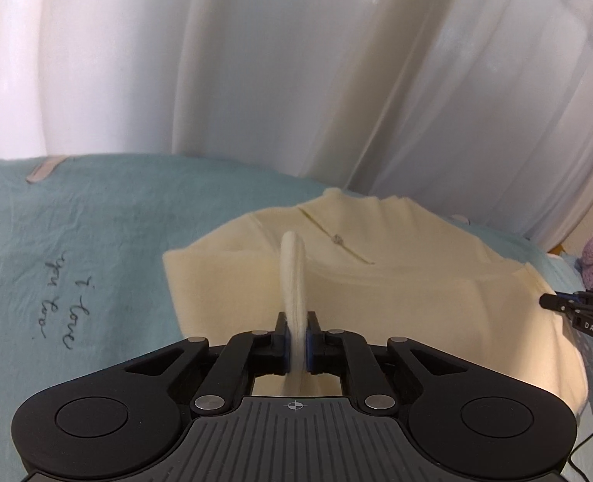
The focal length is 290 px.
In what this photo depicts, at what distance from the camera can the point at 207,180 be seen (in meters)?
0.30

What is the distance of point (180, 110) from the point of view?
293mm

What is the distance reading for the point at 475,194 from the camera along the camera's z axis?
50.7cm

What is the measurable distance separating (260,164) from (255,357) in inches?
12.17

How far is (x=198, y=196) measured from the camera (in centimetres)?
27.7

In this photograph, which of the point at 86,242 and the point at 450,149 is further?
the point at 450,149

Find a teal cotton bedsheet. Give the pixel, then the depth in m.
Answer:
[112, 241], 0.207 m

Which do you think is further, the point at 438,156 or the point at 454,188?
the point at 454,188

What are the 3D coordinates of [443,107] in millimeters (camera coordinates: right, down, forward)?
(221, -202, 361)

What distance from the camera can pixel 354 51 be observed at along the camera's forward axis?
264mm

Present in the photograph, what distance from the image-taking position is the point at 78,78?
226mm

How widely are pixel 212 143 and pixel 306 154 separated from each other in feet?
0.40

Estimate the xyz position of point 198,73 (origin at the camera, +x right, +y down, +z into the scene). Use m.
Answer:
(-0.107, -0.184, 0.265)

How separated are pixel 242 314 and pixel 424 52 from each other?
369 millimetres

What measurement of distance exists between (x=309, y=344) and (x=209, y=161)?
28.2 centimetres

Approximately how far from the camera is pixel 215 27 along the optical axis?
0.23 metres

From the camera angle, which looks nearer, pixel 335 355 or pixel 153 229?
pixel 335 355

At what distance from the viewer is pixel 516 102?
354 millimetres
